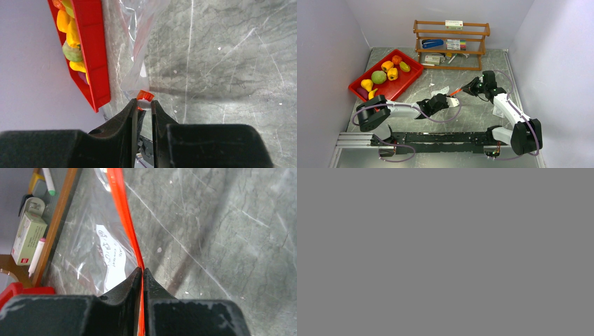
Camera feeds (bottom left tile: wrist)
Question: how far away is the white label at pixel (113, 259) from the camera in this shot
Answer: 26.2 centimetres

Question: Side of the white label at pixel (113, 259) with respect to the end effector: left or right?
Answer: Left

